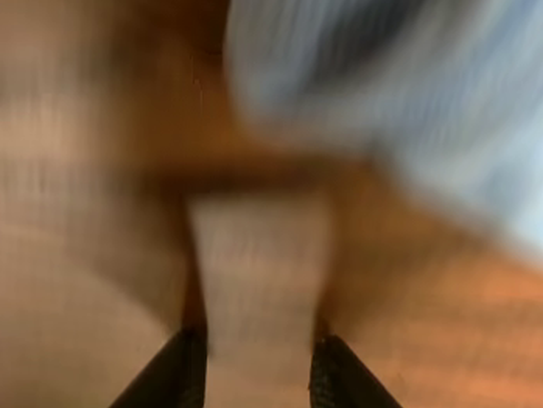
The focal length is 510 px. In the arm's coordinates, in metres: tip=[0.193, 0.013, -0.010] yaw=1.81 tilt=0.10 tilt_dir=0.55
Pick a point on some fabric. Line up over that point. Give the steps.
Fabric: at (497, 41)
Spot straight below the gripper: (256, 346)
Error right in the image ≈ 0.031 m
Error up in the image ≈ 0.059 m
Image right, in the arm's axes = (cos(yaw), sin(yaw)) = (cos(1.81), sin(1.81)) = (-0.237, 0.972)
Image up, in the arm's axes = (-sin(yaw), cos(yaw)) = (-0.972, -0.237)
Move = error right × image right + error up × image up = 0.031 × (-0.237, 0.972) + 0.059 × (-0.972, -0.237) = (-0.065, 0.016) m
Goal = tip + move = (0.193, 0.013) + (-0.065, 0.016) = (0.128, 0.029) m
Length of the move = √((-0.065)² + 0.016²) = 0.067 m
Lined up before the move (within 0.02 m)? 0.067 ≥ 0.02, so no
